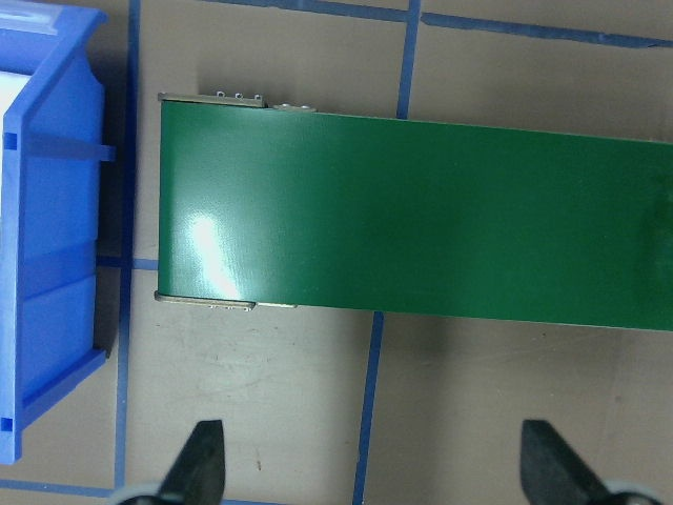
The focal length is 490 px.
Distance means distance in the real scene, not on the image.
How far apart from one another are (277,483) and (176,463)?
1.345 feet

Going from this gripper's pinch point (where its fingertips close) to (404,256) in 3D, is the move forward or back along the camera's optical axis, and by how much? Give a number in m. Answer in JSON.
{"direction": "forward", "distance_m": 0.221}

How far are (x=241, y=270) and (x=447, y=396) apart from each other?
241mm

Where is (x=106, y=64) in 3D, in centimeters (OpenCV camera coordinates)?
(-20.2, -16.5, 42.2)

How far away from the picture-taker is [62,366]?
0.40 m

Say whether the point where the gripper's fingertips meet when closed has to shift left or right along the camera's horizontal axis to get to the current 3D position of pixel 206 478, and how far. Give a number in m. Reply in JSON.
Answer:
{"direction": "left", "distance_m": 0.047}

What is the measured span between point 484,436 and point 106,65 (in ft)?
1.61

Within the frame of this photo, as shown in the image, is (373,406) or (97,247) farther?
(373,406)

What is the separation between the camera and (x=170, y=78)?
424mm

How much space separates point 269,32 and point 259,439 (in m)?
0.38

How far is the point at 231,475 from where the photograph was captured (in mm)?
485

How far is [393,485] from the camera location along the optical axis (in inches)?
19.30

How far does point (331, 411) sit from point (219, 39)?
357 millimetres

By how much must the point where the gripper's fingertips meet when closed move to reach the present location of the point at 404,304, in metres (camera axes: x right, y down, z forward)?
(0.039, -0.018, 0.226)

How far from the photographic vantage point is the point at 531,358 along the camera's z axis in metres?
0.47

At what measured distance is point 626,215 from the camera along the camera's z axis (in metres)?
0.38

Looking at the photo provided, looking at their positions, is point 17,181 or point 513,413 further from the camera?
point 513,413

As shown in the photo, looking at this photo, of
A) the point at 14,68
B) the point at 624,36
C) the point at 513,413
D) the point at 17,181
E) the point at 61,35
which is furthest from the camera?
the point at 513,413

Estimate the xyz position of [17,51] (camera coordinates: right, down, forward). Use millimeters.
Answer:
(-250, -158, 377)

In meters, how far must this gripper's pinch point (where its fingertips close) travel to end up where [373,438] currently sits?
0.34

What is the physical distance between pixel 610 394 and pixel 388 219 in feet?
0.98

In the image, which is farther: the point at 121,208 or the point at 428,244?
the point at 121,208

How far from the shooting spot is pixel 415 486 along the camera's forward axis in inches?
19.33

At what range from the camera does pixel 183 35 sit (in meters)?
0.42

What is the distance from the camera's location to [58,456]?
0.48m

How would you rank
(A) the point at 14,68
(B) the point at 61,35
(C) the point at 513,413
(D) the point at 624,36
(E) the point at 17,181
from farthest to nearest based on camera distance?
(C) the point at 513,413 → (D) the point at 624,36 → (A) the point at 14,68 → (B) the point at 61,35 → (E) the point at 17,181

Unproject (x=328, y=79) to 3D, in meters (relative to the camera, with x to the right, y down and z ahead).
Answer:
(-0.009, -0.153, 0.427)
